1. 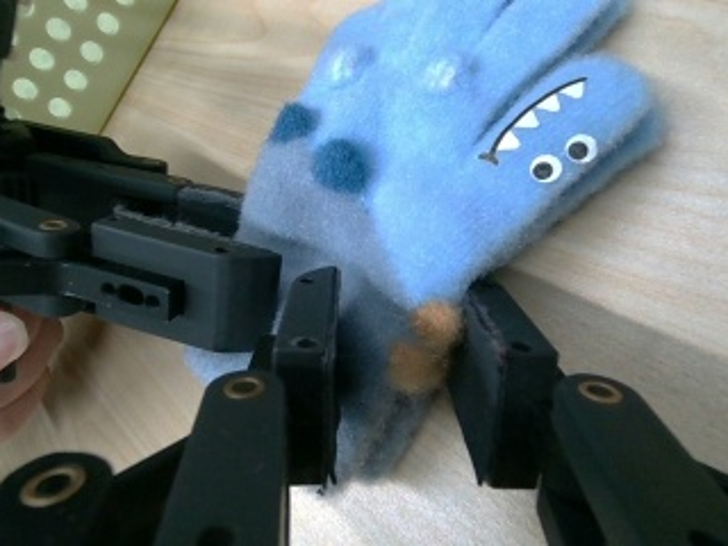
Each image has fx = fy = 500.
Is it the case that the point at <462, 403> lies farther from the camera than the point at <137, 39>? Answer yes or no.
no

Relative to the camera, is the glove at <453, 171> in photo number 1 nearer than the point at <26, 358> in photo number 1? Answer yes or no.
yes

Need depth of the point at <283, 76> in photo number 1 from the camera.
about 17.8 cm

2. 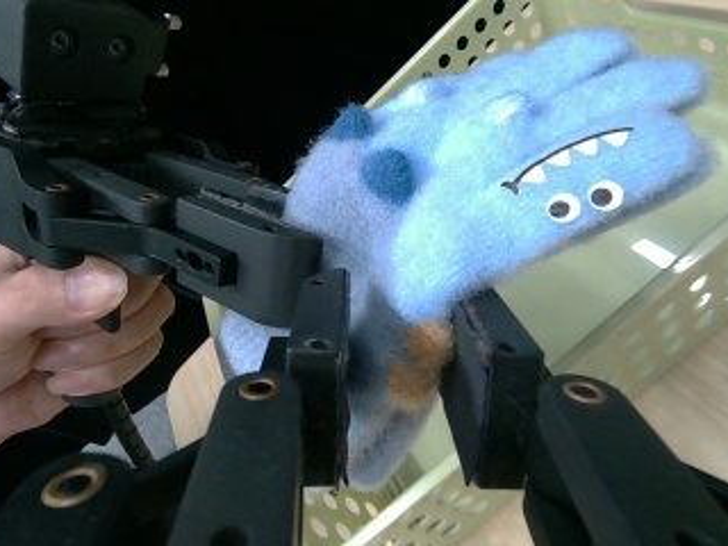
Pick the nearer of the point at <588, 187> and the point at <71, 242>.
the point at <588, 187>

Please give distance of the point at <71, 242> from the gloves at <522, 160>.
about 11.0 cm

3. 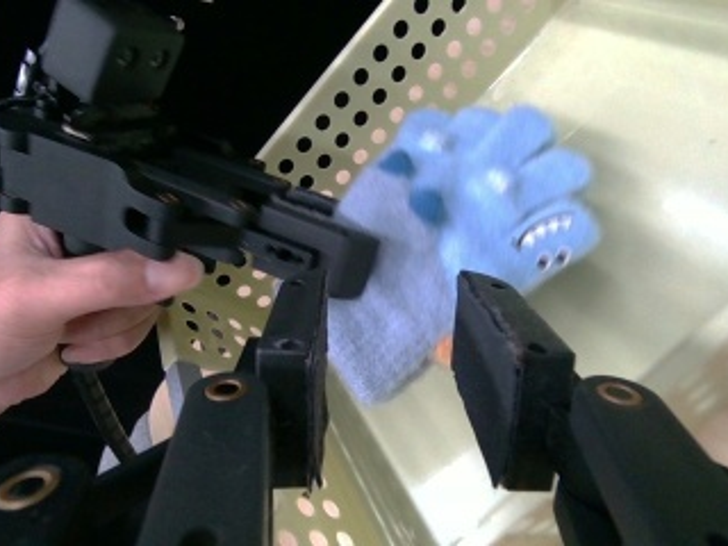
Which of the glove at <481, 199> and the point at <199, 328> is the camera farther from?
the point at <199, 328>

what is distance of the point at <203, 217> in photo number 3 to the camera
about 16.1 cm

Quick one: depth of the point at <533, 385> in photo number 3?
about 7.3 cm

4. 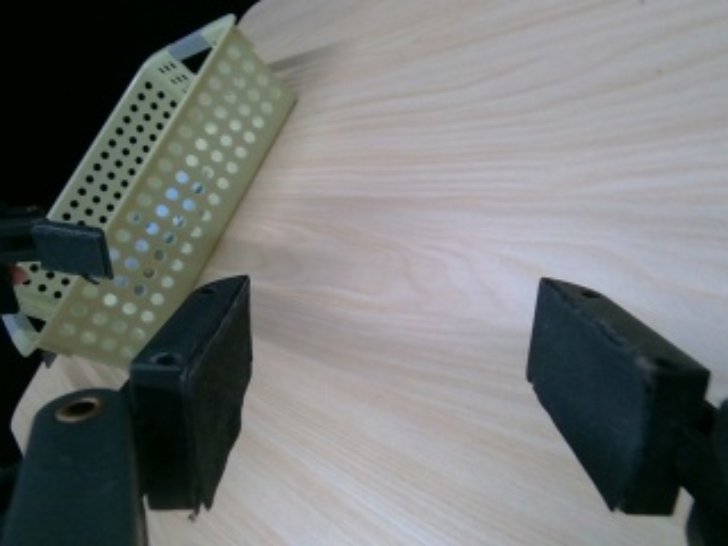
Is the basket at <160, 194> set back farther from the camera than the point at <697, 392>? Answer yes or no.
yes

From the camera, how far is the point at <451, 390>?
about 20.6 cm

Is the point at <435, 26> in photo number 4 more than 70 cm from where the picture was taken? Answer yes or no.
no

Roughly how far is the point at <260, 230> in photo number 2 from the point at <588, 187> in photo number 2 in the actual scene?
about 6.8 cm

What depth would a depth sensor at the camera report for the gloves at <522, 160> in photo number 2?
about 8.6 cm

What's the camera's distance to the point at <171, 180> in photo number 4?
about 36.4 cm

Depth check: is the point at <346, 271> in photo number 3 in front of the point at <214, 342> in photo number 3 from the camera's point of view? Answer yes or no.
yes

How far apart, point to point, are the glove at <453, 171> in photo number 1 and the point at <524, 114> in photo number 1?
about 1.8 cm

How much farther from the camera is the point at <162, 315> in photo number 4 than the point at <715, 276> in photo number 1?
28.5 cm

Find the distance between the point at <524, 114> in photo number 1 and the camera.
about 10.5 cm

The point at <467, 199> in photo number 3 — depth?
about 17.6 cm

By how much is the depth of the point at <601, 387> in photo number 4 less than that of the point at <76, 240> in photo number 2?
4.5 cm

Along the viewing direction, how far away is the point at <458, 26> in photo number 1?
about 12.0 cm

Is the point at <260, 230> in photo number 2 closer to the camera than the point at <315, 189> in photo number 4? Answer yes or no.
yes

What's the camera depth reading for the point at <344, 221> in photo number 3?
about 18.0 cm

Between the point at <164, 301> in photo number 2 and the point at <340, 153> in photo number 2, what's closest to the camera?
the point at <340, 153> in photo number 2

